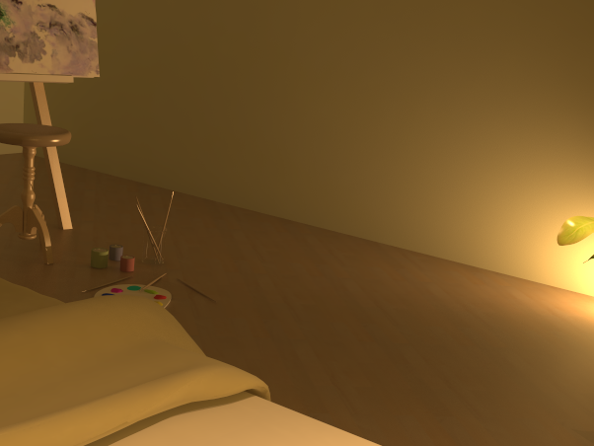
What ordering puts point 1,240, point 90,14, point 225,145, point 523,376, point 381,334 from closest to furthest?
1. point 523,376
2. point 381,334
3. point 1,240
4. point 90,14
5. point 225,145

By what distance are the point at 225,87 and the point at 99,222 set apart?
1200mm

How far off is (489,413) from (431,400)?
18 cm

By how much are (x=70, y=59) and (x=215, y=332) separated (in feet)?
5.81

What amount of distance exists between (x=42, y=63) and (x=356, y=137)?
166 centimetres

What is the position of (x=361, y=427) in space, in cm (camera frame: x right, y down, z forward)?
(18, 59, 250)

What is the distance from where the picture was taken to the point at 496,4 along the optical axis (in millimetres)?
4231

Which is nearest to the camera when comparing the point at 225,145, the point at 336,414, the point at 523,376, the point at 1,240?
the point at 336,414

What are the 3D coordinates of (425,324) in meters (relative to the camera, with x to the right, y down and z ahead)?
(0.50, 0.40, 3.48)

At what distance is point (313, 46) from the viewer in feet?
15.7

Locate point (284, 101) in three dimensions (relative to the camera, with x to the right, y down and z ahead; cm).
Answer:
(-7, -68, 493)

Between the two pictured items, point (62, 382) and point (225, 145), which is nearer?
point (62, 382)

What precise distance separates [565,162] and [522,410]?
5.64ft

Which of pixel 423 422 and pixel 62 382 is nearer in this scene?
pixel 62 382

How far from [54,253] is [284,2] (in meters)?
1.96

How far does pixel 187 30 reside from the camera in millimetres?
5239

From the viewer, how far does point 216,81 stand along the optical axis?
5.17 metres

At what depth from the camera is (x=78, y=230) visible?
14.0 feet

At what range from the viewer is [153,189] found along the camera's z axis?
5419 millimetres

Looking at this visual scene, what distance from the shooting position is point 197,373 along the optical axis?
1.59 metres

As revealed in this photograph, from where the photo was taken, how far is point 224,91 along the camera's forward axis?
5.15 meters

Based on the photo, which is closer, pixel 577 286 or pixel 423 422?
pixel 423 422

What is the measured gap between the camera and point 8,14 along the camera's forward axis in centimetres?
396
